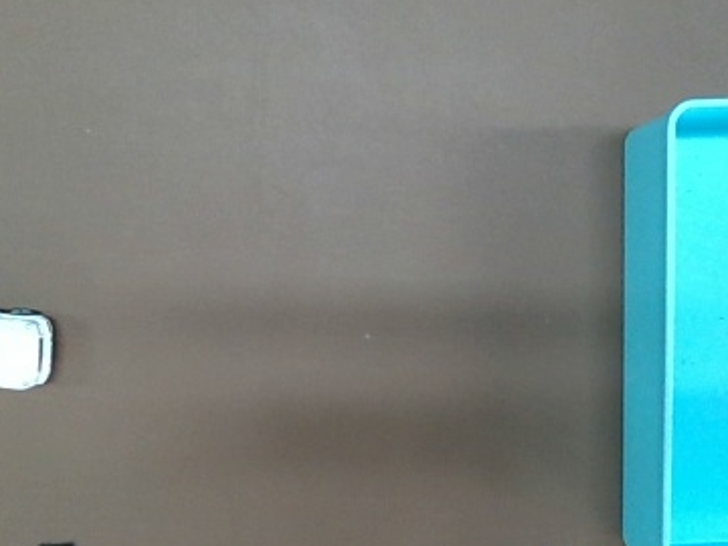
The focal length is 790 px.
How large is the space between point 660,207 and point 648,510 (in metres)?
0.19

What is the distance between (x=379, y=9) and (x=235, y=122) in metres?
0.12

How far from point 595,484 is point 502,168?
0.23 meters

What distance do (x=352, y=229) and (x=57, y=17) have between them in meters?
0.24

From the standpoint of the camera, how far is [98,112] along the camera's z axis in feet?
1.72

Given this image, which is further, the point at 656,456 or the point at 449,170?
the point at 449,170

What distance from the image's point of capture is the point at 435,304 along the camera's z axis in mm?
541

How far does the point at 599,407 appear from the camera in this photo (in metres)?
0.55

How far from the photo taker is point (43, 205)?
53.3 centimetres

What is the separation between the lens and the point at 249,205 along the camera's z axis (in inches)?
20.96

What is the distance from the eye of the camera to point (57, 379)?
1.798 feet

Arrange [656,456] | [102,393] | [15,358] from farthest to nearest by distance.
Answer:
1. [102,393]
2. [15,358]
3. [656,456]

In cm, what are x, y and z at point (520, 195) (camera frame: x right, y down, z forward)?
(10.6, -5.3, 53.2)

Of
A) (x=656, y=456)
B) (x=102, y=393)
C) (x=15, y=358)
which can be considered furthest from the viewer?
(x=102, y=393)

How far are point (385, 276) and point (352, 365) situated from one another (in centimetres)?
6.6

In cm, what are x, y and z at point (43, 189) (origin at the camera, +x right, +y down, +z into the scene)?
(-21.8, -5.7, 53.2)

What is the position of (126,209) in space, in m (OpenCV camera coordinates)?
(-0.161, -0.043, 0.533)

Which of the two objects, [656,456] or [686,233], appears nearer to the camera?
[656,456]

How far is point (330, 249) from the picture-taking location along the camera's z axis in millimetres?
536

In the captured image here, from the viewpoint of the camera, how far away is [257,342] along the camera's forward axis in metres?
0.54

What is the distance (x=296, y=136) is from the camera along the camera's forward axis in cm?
52.7

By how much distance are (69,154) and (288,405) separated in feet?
0.74

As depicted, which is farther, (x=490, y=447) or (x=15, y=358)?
(x=490, y=447)
